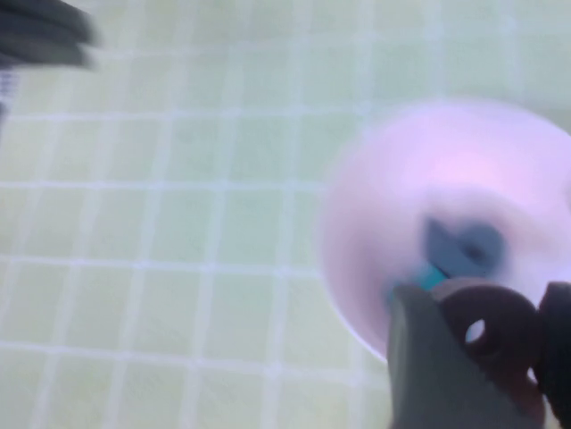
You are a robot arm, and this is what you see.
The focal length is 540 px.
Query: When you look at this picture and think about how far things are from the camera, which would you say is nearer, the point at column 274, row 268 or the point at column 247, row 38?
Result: point at column 274, row 268
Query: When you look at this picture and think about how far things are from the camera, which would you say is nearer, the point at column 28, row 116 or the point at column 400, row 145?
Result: point at column 400, row 145
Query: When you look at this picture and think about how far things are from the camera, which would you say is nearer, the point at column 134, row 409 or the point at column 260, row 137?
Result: point at column 134, row 409
